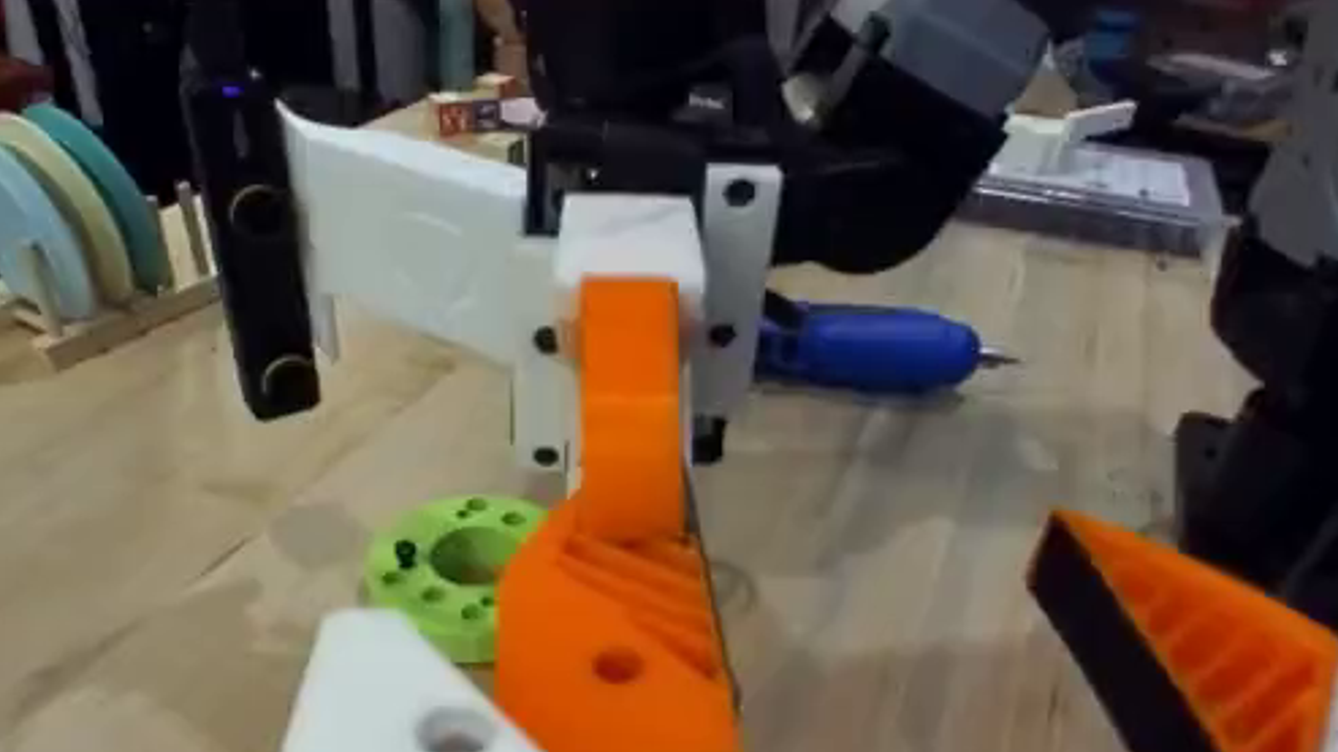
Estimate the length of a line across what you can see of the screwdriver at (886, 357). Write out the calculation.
Actual span ≈ 4.9 cm
Opposite edges: (883, 395), (891, 309)
Span in pixels = √((891 − 883)² + (395 − 309)²) = 86 px
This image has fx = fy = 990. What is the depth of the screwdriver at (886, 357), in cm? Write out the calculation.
Depth = focal length × actual span / span in pixels = 990 × 4.9 / 86 = 56.4 cm
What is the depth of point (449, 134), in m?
0.916
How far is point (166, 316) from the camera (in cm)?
60.1
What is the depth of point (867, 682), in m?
0.391
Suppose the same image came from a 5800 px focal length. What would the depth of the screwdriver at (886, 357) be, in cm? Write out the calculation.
Depth = focal length × actual span / span in pixels = 5800 × 4.9 / 86 = 330.5 cm
